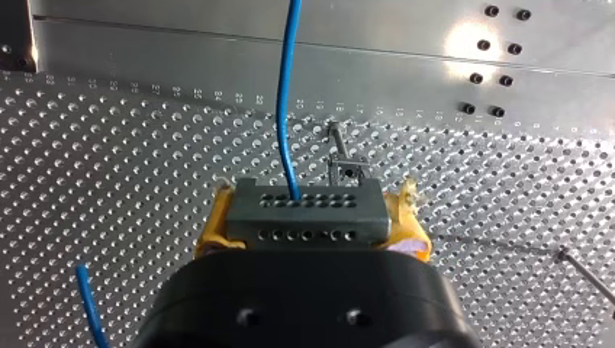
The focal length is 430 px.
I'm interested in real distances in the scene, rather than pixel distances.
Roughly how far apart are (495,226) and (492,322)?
0.133 meters

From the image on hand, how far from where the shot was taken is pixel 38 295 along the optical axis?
509mm

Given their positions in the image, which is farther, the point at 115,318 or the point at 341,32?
the point at 115,318

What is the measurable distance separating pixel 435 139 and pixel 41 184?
0.414 m

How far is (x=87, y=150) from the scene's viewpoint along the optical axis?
0.444 m

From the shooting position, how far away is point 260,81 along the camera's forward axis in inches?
16.58

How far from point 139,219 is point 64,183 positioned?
0.084 m

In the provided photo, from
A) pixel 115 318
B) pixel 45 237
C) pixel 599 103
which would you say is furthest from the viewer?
pixel 115 318

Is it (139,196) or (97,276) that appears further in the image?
(97,276)

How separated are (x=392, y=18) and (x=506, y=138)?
0.171 meters

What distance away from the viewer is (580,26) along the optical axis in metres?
0.407

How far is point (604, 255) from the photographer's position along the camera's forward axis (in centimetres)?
50.1

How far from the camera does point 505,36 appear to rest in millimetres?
409

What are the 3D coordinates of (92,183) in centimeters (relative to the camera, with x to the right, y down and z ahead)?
(-22.5, 0.4, 45.8)

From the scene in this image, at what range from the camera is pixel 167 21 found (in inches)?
15.72

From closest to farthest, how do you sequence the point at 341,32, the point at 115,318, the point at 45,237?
1. the point at 341,32
2. the point at 45,237
3. the point at 115,318

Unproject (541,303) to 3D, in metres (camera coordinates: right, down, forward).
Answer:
(0.283, 0.149, 0.525)

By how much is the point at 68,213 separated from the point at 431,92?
0.401 meters

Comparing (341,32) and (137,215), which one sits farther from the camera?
(137,215)

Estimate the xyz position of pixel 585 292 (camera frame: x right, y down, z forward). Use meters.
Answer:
(0.333, 0.134, 0.519)

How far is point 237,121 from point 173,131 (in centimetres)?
6.5

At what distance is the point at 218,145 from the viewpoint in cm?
44.4

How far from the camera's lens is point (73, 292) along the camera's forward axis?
51.0 centimetres
